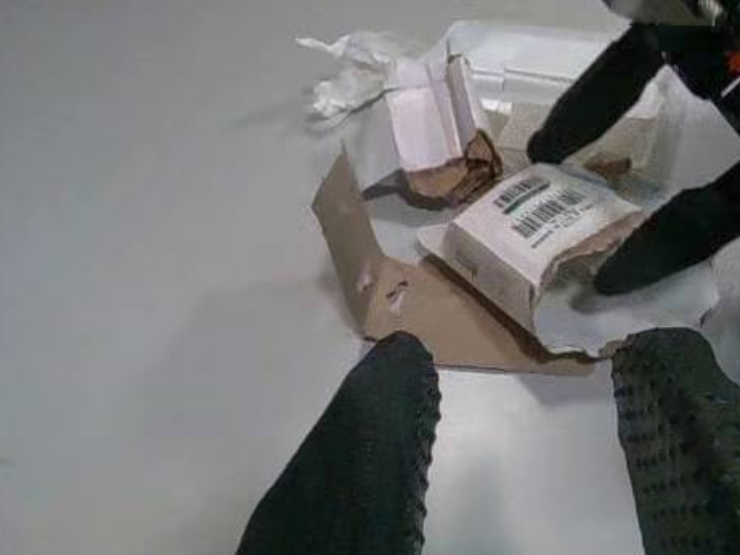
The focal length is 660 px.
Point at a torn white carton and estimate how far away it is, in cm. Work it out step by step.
Location: (528, 244)
Edges: (520, 325), (623, 200)
Size in the image = √((623 - 520)² + (325 - 200)²) = 162 px
Actual size ≈ 6.6 cm
Depth = focal length × actual size / size in the image = 660 × 6.6 / 162 = 26.9 cm
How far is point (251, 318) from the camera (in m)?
0.291
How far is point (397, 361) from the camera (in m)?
0.089
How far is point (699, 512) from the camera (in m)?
0.067
